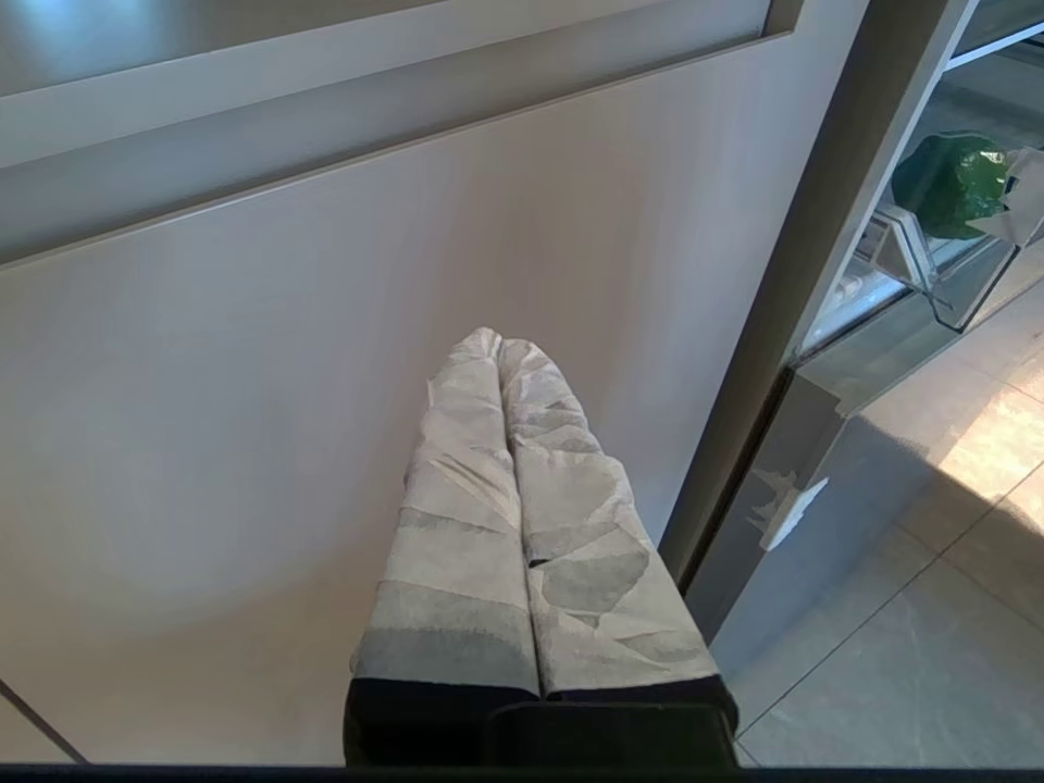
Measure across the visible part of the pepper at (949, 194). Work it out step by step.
Actual span ≈ 9.0 cm
Edge pixels: (949, 133), (949, 239)
Span in pixels = 239 − 133 = 106 px
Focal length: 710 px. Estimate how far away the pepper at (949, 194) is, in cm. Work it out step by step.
Distance = focal length × actual span ÷ span in pixels = 710 × 9.0 ÷ 106 = 60.3 cm
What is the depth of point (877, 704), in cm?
117.9
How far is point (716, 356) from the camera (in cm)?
57.0
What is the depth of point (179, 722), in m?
0.41
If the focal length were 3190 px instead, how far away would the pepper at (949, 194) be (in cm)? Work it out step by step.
Distance = focal length × actual span ÷ span in pixels = 3190 × 9.0 ÷ 106 = 270.8 cm
